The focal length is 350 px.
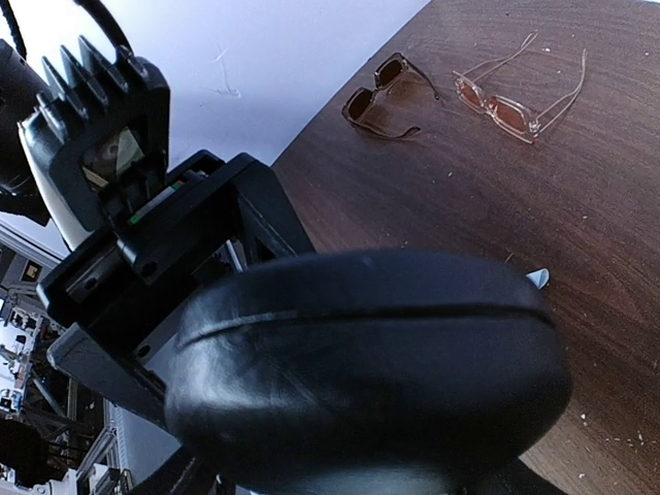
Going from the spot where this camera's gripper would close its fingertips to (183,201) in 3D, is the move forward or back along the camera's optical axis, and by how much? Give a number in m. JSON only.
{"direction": "forward", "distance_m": 0.040}

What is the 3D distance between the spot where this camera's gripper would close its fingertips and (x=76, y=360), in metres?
0.09

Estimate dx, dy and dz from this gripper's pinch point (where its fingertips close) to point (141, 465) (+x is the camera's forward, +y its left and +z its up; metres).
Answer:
(0.387, 0.352, -0.344)

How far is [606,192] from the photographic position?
246mm

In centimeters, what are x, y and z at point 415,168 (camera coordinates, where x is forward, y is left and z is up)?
(41.4, -9.7, 9.4)

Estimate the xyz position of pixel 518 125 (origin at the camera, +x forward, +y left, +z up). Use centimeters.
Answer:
(33.6, -20.2, 13.3)

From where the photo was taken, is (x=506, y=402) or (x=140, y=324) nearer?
(x=506, y=402)

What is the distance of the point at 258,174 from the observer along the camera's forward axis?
5.67 inches

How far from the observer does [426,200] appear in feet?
1.25

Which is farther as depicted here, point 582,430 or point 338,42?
point 338,42

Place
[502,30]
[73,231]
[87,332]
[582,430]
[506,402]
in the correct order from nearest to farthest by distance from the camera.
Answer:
[506,402], [87,332], [73,231], [582,430], [502,30]

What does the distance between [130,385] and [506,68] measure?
505 mm

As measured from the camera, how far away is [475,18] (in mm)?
487

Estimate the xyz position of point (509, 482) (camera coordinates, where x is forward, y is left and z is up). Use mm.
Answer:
(54, -36, -49)

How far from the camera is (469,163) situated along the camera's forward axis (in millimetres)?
363

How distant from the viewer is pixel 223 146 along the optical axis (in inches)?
25.84

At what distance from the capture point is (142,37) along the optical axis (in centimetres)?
47.8

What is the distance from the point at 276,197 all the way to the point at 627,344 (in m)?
0.26

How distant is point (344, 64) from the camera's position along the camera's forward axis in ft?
2.25

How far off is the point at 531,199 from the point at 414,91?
11.08 inches

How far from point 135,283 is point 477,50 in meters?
0.53

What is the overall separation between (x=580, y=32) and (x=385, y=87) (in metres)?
0.32

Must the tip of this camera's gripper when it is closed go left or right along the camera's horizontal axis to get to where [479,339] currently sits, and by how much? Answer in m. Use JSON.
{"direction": "right", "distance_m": 0.019}

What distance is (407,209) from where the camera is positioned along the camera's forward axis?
391mm

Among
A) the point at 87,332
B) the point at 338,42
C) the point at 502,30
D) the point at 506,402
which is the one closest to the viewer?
the point at 506,402

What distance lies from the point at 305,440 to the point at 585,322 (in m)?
0.27

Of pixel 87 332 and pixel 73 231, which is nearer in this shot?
pixel 87 332
